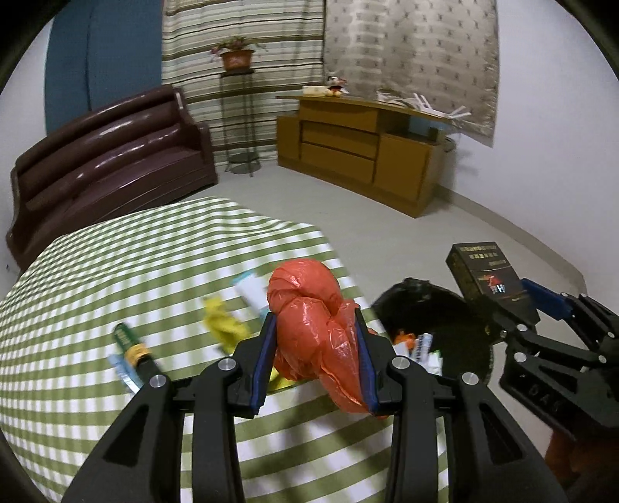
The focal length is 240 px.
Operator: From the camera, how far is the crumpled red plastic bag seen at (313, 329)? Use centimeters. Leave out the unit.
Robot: 10.2
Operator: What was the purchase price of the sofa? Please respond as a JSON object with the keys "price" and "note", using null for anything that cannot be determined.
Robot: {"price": null, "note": "The purchase price of the sofa cannot be determined from the photo."}
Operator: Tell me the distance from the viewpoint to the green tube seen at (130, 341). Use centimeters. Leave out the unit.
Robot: 14.8
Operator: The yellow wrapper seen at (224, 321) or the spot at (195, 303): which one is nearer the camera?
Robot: yellow wrapper seen at (224, 321)
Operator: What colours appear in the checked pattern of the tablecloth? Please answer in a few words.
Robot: Green and white
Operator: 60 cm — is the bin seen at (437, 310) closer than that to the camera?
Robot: Yep
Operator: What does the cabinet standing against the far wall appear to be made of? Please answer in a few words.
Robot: Wood
